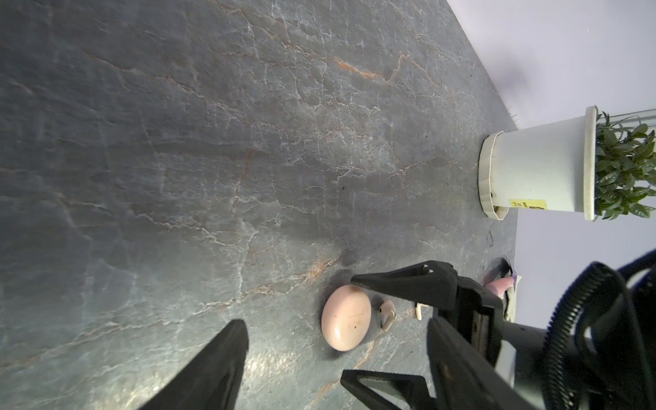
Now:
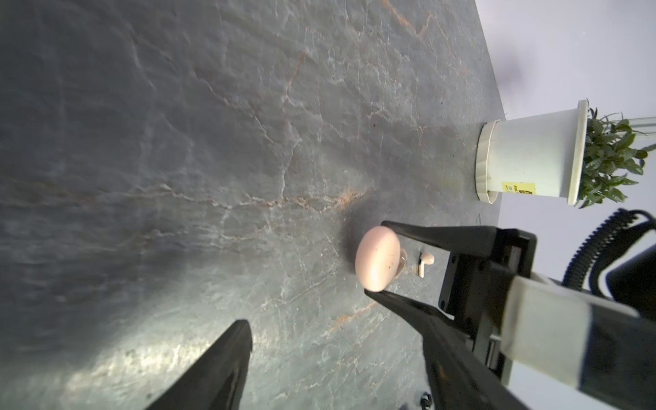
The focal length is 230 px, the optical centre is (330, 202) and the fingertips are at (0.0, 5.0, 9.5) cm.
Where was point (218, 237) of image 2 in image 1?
[173, 352]
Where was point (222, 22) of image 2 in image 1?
[157, 155]
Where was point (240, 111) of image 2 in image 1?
[184, 228]
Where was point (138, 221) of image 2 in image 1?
[86, 363]
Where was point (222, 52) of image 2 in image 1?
[160, 182]
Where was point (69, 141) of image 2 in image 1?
[10, 315]
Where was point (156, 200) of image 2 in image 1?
[103, 339]
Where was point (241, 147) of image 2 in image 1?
[189, 261]
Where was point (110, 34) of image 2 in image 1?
[42, 208]
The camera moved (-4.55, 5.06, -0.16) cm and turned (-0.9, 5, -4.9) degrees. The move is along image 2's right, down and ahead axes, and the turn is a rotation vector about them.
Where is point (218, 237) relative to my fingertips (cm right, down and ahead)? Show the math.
Match in image 1: (173, 352)
Lens distortion: small, but non-square pixels can throw off triangulation
Depth ≈ 12.2 cm
Right of the camera = (x - centre x) · depth / focal length = (218 - 330) · 12.2 / 230 = -5.9 cm
Down from the camera = (y - centre y) · depth / focal length = (237 - 202) · 12.2 / 230 = 1.9 cm
Offset = (right, down, depth) - fingertips = (-5.9, 1.9, 12.2) - (0.0, 5.0, 9.5) = (-5.9, -3.1, 2.7) cm
Between the fingers? no
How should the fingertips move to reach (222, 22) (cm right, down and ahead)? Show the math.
Match in image 1: (157, 155)
Lens distortion: small
Without the rotation = (157, 155) rotated by (0.9, -5, 4.9) degrees = (128, 131)
Shift in y = 131 - 22 = 109 px
Pixels from centre = 131 - 202 = -71 px
Depth = (focal length · move down - pixels from centre · move ahead) / shift = (230 · 5.06 - (-71) · (-0.16)) / 109 = (1163.8 - 11.36) / 109 = 1152.44 / 109 = 10.6 cm
Right of the camera ≈ -5.0 cm
Down from the camera ≈ -7.8 cm
Offset = (right, down, depth) - fingertips = (-5.0, -7.8, 10.6) - (0.0, 5.0, 9.5) = (-5.0, -12.8, 1.1) cm
Between the fingers? no
